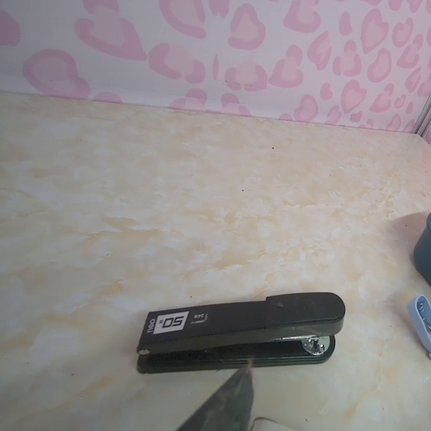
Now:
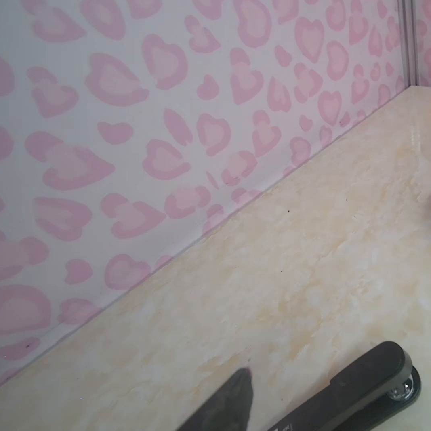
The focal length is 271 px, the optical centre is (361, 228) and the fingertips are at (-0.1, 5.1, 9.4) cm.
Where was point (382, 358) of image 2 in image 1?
[326, 303]
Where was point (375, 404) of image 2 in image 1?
[286, 345]
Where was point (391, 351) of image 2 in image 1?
[335, 302]
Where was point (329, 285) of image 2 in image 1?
[285, 230]
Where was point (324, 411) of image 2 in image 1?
[248, 319]
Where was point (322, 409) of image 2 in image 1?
[248, 316]
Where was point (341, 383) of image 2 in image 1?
[279, 304]
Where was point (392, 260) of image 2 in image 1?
[349, 246]
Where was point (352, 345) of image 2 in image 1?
[284, 288]
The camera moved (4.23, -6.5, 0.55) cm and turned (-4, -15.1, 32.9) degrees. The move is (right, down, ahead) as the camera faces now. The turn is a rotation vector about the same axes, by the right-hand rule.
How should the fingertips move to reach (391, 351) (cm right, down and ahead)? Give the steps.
Same point in image 1: (335, 302)
Lens distortion: small
With the camera's turn undone = (335, 302) rotated by (4, 15.1, -32.9) degrees = (443, 267)
Disparity in y = 267 - 351 = -84 px
Pixels from centre = 267 - 228 = 39 px
Depth = (focal length · move down - pixels from centre · move ahead) / disparity = (271 · (-6.5) - 39 · 0.55) / (-84) = (-1761.5 - 21.45) / (-84) = -1782.95 / (-84) = 21.2 cm
Right of the camera ≈ 2.4 cm
Down from the camera ≈ 9.0 cm
Offset = (right, down, depth) - fingertips = (2.4, 9.0, 21.2) - (-0.1, 5.1, 9.4) = (2.5, 3.9, 11.8) cm
If I closed now, would that point be between the fingertips? no
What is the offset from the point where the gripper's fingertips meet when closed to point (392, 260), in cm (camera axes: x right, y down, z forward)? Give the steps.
Same point in image 1: (349, 246)
Lens distortion: small
With the camera's turn undone = (349, 246) rotated by (4, 15.1, -32.9) degrees = (424, 212)
Disparity in y = 212 - 260 = -48 px
Pixels from centre = 212 - 228 = -16 px
Depth = (focal length · move down - pixels from centre · move ahead) / disparity = (271 · (-6.5) - (-16) · 0.55) / (-48) = (-1761.5 - (-8.8)) / (-48) = -1752.7 / (-48) = 36.5 cm
Right of the camera ≈ 4.3 cm
Down from the camera ≈ 4.1 cm
Offset = (right, down, depth) - fingertips = (4.3, 4.1, 36.5) - (-0.1, 5.1, 9.4) = (4.4, -1.0, 27.1) cm
If I closed now, would that point be between the fingertips? no
